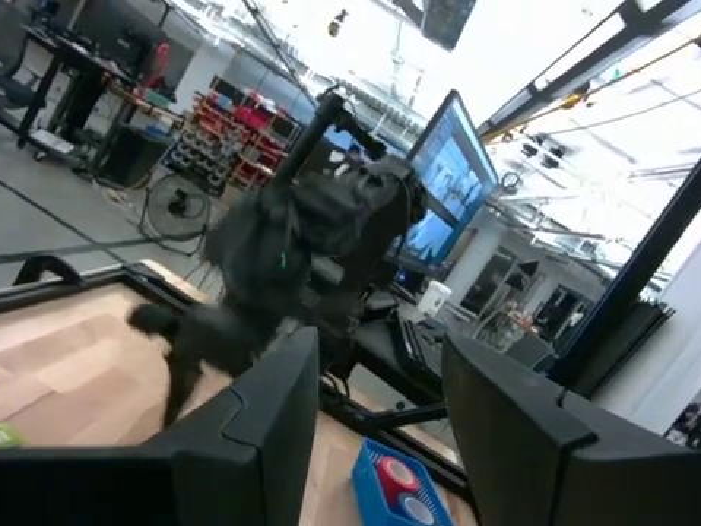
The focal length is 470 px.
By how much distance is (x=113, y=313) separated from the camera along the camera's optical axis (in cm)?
68.5

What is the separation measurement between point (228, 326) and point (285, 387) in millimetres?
304

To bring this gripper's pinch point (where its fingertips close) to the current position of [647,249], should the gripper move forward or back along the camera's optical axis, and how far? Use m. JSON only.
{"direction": "forward", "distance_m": 0.643}

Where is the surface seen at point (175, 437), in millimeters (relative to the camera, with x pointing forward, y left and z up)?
(59, 22, -22)

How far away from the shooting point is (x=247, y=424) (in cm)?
6.4

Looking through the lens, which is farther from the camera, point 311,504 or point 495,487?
point 311,504

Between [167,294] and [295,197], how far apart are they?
1.683 feet

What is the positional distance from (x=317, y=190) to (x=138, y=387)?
35.1cm

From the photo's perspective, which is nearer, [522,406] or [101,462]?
[101,462]

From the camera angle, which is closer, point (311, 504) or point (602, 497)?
point (602, 497)

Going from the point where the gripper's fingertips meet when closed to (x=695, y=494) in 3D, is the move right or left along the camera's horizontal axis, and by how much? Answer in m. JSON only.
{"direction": "right", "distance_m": 0.021}

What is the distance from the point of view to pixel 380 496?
0.577 meters

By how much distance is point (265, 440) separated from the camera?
0.200ft

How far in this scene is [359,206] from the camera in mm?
428

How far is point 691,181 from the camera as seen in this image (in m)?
0.722

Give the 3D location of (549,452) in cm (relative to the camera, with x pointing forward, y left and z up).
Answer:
(6.1, -2.6, -2.4)

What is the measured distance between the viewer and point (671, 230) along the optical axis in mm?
738

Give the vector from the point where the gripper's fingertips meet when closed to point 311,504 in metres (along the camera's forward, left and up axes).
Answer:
(0.437, 0.053, -0.262)

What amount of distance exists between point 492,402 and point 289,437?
0.110 feet

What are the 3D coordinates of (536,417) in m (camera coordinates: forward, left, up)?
(0.066, -0.026, -0.022)

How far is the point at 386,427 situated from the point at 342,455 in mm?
119

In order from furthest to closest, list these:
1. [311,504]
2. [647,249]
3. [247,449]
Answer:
[647,249]
[311,504]
[247,449]

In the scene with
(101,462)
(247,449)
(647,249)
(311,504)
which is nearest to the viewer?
(101,462)

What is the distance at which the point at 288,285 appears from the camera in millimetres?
395

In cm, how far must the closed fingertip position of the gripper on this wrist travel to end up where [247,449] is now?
5.6

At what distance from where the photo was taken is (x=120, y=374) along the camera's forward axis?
0.574 m
